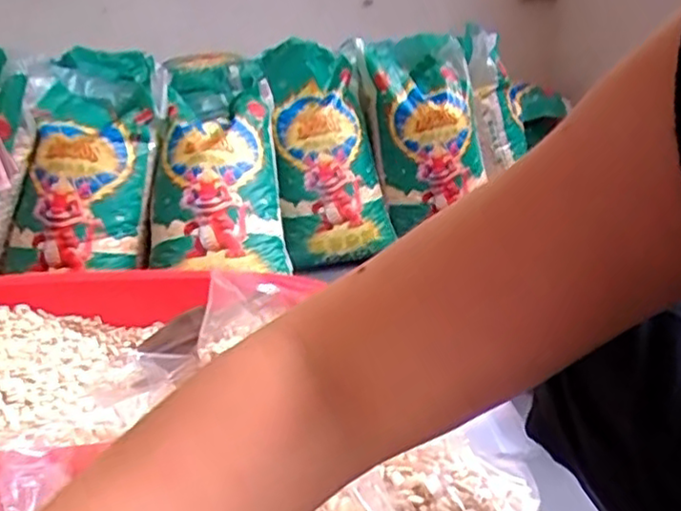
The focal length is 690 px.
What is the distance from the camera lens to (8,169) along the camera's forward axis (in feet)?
5.38

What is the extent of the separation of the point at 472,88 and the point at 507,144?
23.3 centimetres

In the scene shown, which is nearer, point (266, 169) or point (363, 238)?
point (266, 169)

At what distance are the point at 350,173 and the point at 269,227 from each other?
14.50 inches

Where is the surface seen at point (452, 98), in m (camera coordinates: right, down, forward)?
(0.324, -0.454, 1.984)

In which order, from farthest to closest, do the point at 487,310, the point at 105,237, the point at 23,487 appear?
the point at 105,237 → the point at 23,487 → the point at 487,310

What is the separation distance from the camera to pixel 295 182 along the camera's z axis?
187.5cm

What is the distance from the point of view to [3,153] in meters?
1.62

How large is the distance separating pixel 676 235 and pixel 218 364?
0.615 feet

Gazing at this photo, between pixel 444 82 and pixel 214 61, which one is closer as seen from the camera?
pixel 444 82

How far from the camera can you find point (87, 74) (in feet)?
6.55

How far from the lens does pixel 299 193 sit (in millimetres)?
1879

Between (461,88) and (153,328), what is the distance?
123.8 cm

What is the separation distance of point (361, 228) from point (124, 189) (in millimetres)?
647

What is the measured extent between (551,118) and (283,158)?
125.9 centimetres

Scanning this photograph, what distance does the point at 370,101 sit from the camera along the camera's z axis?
6.581 feet

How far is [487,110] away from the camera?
2098 millimetres

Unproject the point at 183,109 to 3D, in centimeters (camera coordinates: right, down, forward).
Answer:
(-42.1, -39.3, 184.1)

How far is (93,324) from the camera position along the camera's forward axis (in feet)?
3.98

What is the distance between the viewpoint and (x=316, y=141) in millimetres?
1897

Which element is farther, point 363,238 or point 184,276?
point 363,238

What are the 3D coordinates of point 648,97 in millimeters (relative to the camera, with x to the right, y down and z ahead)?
(111, -57, 249)

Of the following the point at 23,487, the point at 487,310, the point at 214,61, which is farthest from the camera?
the point at 214,61
